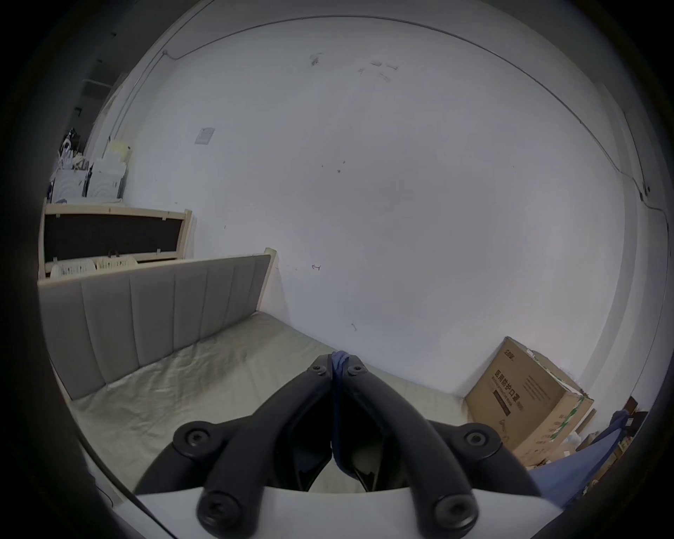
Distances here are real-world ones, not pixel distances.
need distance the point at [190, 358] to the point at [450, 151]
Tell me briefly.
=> Straight line: 1579 millimeters.
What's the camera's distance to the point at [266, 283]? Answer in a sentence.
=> The camera is 1164 millimeters from the point at [266, 283].
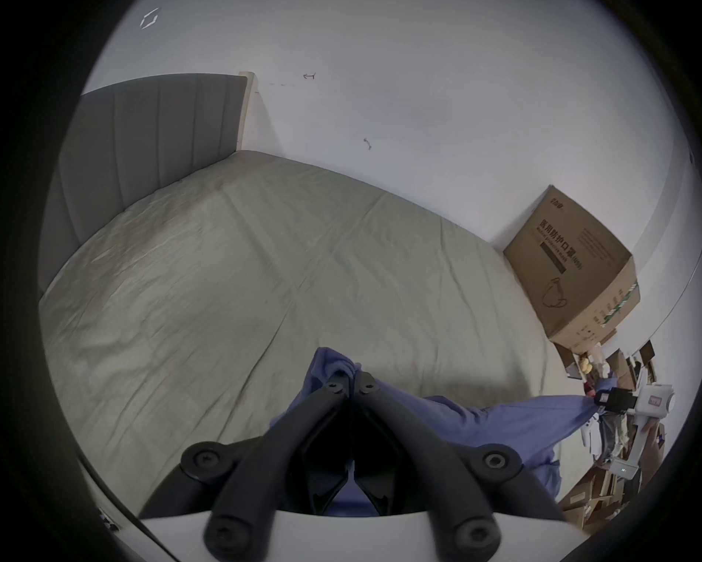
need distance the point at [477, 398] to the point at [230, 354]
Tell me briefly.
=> Straight line: 420 millimeters.
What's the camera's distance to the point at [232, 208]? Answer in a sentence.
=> The camera is 444 millimeters from the point at [232, 208].
